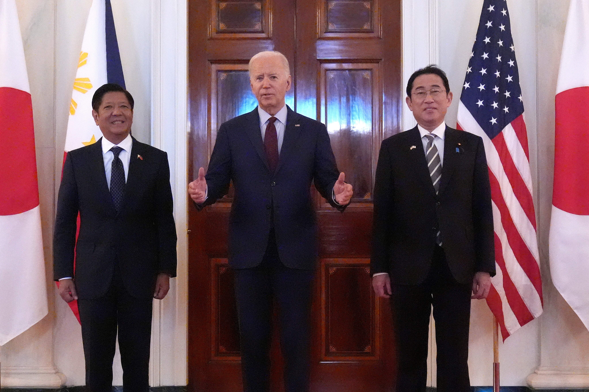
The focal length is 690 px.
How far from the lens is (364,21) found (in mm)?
4801

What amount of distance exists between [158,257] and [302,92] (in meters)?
2.02

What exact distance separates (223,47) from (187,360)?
6.98ft

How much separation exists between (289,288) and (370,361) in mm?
1839

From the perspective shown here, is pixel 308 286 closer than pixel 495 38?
Yes

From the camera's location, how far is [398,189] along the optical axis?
10.0ft

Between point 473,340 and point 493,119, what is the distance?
143cm

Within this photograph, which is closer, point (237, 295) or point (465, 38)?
point (237, 295)

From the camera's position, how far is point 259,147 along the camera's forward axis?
3.15 meters

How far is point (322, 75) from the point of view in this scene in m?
4.78

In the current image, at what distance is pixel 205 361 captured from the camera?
4652 millimetres

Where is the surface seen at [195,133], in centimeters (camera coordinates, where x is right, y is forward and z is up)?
(-67, 472, 43)

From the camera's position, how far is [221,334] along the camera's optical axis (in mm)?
4658

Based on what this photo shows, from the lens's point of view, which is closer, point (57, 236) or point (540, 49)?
point (57, 236)

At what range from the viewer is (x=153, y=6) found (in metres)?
4.59

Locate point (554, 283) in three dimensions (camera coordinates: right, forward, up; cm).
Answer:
(157, 423, -54)

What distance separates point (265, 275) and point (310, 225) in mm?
300

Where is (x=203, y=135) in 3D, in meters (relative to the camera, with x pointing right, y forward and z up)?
(-0.62, 4.73, 0.41)

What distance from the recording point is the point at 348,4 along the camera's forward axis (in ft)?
15.8

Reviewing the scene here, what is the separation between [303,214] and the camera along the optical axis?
310cm

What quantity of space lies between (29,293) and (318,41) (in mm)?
2501
